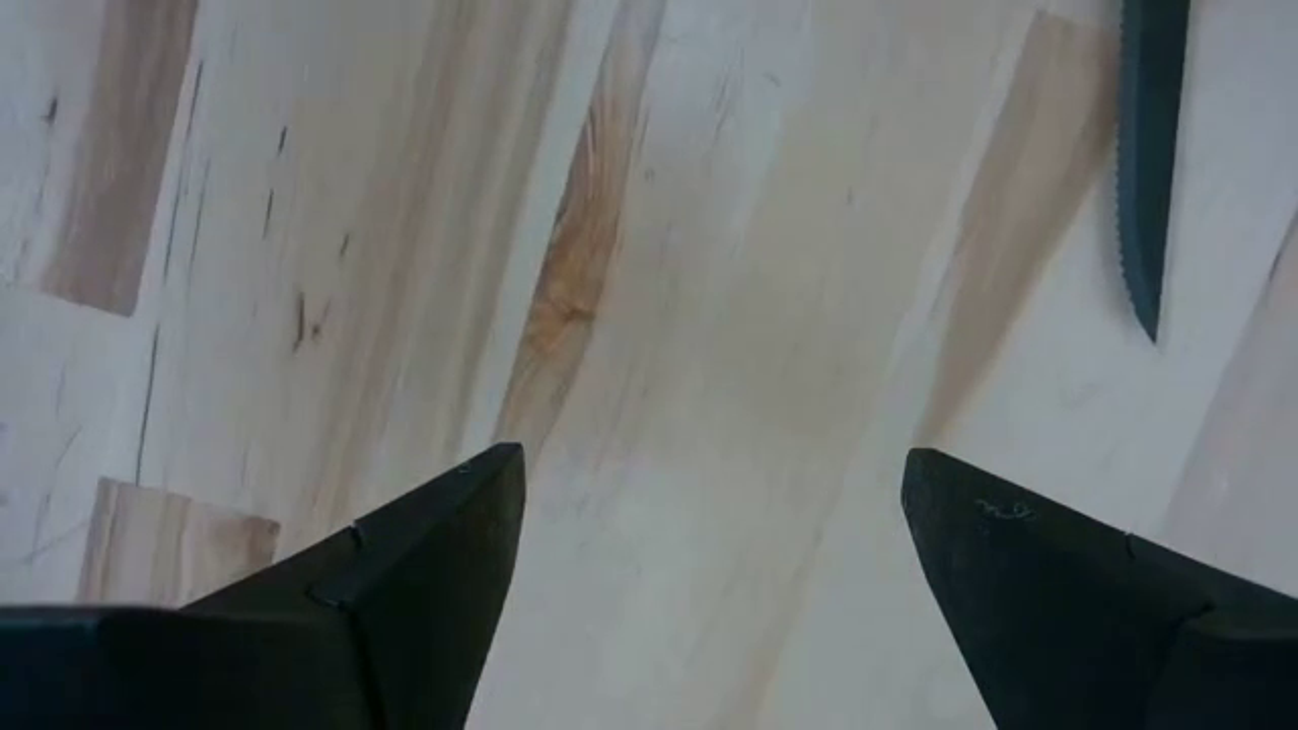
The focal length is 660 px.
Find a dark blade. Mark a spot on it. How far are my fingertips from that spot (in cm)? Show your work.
Where the fingertips would meet: pixel (715, 485), depth ≈ 11.0 cm
Dark blade: pixel (1157, 47), depth ≈ 15.6 cm
Forward = object depth − fingertip depth = 15.6 − 11.0 = 4.6 cm
Right of the fingertips ≈ 11.0 cm
Down from the fingertips ≈ -9.7 cm
Distance = √(forward² + right² + down²) = √(4.6² + 11.0² + (-9.7)²) = 15.4 cm
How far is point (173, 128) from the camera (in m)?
0.147
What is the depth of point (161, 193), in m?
0.149
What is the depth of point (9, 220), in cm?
14.8
